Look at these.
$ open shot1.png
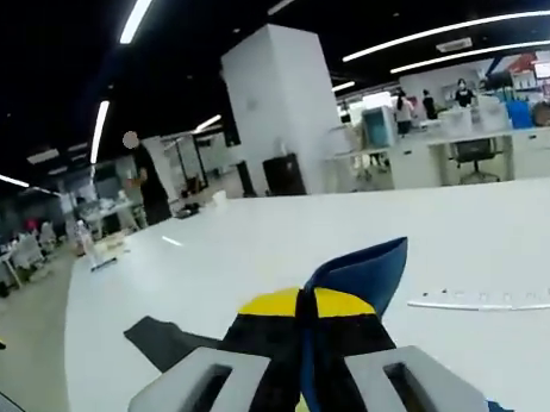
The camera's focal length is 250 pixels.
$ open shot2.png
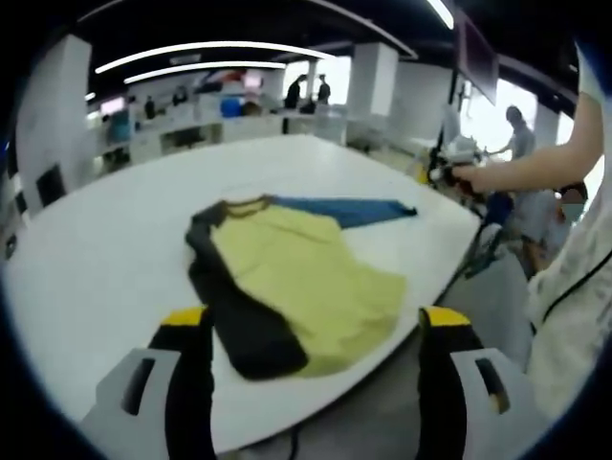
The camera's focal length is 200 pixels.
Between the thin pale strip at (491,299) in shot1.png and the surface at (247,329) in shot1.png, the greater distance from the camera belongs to the thin pale strip at (491,299) in shot1.png.
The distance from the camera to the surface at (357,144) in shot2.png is 3.61 m.
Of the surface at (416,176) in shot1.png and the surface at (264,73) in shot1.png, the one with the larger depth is the surface at (264,73) in shot1.png.
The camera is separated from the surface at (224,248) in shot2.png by 0.32 m.
